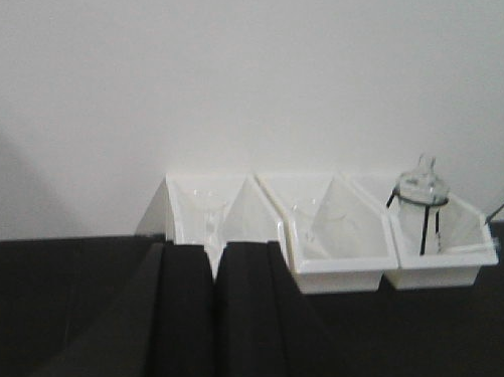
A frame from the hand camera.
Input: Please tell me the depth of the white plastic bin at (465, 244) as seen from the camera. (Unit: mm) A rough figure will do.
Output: 780 millimeters.
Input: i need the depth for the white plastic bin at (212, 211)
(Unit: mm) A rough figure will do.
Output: 837 millimeters.
